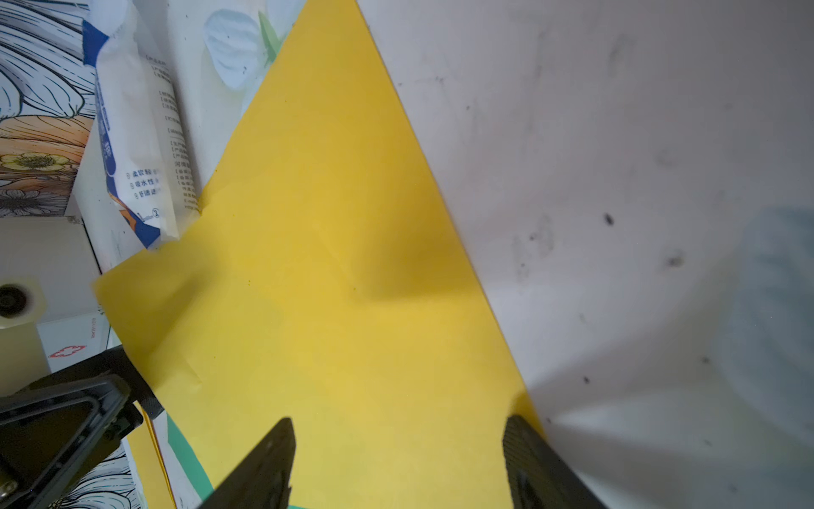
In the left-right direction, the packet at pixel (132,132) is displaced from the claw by 17.5 centimetres left.
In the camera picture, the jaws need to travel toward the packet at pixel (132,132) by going up.
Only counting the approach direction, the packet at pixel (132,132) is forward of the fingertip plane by 13.7 centimetres.
